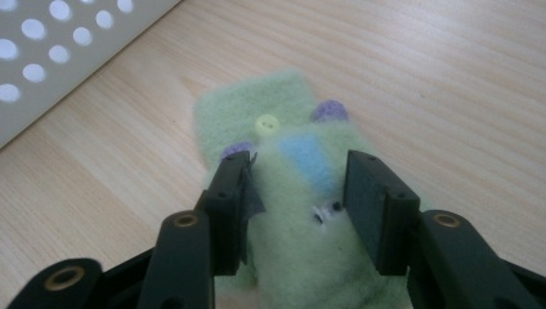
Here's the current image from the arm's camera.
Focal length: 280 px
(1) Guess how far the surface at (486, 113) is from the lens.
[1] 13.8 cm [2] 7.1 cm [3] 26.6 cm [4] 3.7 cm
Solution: 1
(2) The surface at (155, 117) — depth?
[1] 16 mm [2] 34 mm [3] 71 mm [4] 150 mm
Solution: 4
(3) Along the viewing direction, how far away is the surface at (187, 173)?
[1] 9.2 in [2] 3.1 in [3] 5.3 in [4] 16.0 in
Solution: 3
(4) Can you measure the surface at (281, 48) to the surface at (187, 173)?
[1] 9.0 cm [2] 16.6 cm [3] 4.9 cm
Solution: 1
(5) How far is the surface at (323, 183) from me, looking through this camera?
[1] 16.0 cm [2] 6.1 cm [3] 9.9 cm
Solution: 3
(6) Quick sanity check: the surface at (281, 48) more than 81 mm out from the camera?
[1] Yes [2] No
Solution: 1
